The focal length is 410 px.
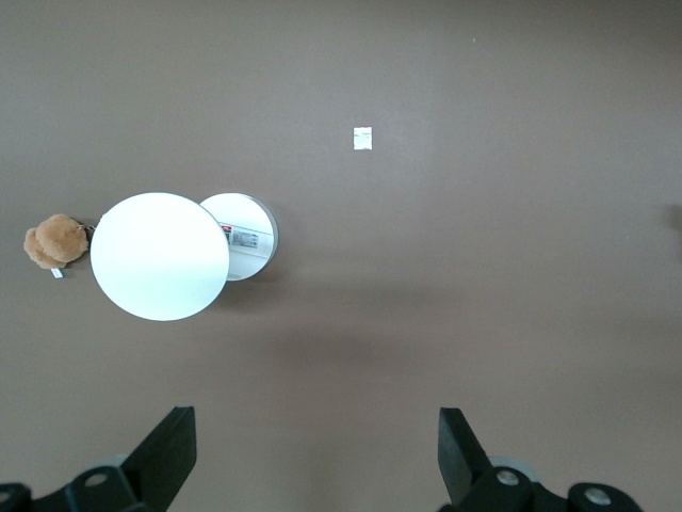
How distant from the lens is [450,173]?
0.568 m

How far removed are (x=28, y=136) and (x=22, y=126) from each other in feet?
0.045

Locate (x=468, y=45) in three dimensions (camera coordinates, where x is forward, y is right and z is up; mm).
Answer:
(543, 164, 285)

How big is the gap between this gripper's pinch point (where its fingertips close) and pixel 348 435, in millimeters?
506

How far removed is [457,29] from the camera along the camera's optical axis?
54.0cm

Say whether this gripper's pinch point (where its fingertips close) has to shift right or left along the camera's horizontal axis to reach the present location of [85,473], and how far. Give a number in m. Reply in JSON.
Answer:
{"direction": "left", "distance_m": 0.056}

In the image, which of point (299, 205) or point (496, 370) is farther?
point (496, 370)

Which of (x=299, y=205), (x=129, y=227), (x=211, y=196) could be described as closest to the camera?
(x=129, y=227)

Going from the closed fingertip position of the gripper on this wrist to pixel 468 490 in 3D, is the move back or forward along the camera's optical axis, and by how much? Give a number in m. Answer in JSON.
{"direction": "back", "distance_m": 0.051}

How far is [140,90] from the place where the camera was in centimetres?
54.9

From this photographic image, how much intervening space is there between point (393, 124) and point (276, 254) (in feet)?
0.789

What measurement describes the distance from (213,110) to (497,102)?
38.2 centimetres

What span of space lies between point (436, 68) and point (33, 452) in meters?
0.817

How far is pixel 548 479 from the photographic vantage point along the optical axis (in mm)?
638

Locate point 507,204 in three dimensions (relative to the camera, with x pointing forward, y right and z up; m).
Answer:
(0.575, 0.228, 0.079)

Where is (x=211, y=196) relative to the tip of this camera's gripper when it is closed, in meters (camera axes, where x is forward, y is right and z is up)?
(0.374, -0.163, 0.146)

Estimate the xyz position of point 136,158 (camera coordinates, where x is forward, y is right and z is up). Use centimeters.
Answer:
(56.2, -28.4, 14.0)

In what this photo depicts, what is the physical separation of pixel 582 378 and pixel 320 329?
15.73 inches

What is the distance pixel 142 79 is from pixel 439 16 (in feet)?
1.321

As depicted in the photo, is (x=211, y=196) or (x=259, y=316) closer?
(x=211, y=196)

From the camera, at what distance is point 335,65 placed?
546 mm

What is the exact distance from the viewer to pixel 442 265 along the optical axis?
1.927 ft

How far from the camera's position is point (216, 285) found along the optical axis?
0.383 metres

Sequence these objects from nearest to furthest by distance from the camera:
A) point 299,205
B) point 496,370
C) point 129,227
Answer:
point 129,227 < point 299,205 < point 496,370

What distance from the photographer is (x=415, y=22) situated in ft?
1.766

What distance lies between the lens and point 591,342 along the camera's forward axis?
1.988 ft

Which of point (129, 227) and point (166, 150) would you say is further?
point (166, 150)
